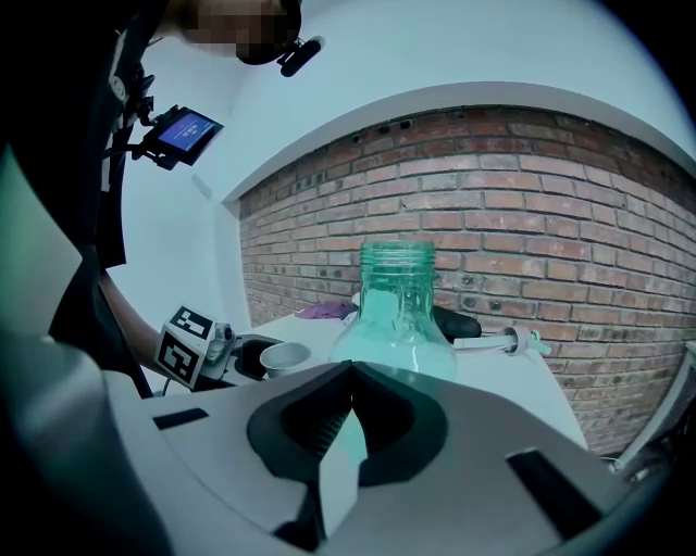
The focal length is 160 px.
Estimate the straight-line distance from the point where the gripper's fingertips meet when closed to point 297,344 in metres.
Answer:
0.178

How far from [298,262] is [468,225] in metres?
0.702

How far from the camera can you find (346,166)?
560 mm

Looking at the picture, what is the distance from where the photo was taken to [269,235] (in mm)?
890

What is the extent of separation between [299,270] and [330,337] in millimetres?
436

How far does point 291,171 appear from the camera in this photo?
0.720 meters

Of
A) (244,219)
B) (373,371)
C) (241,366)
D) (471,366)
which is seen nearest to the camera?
(373,371)

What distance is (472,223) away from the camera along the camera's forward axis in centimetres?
38.3

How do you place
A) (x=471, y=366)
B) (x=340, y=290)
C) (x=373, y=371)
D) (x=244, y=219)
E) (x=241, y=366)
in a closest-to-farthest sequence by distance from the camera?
(x=373, y=371)
(x=241, y=366)
(x=471, y=366)
(x=340, y=290)
(x=244, y=219)

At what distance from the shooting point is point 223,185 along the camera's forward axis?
0.894 metres

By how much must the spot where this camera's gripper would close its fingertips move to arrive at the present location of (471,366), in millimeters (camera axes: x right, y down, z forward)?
(256, 124, 169)

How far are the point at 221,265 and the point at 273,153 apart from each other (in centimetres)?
93.6

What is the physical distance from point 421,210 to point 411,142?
0.236 m

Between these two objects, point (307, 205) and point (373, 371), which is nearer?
point (373, 371)

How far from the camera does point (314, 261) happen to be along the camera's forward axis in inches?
28.14

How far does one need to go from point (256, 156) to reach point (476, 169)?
3.071 ft

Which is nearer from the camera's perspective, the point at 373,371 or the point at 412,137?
the point at 373,371

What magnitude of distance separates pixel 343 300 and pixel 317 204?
0.424 metres

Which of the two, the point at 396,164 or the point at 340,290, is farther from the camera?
the point at 340,290

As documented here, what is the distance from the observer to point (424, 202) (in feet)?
1.456

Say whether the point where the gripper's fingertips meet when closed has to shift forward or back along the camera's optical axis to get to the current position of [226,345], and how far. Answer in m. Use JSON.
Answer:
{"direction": "forward", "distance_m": 0.091}

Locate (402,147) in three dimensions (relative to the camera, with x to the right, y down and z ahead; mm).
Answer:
(168, -442, 439)

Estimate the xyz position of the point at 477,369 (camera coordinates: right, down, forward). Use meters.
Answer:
(0.257, 0.180, 0.262)

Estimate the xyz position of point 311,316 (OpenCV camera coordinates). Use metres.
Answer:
(-0.146, 0.128, 0.582)

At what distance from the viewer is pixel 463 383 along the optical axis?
0.778 ft

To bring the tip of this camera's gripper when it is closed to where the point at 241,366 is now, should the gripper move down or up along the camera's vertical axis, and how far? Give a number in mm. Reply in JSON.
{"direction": "down", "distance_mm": 67}

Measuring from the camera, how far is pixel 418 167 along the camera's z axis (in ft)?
1.416
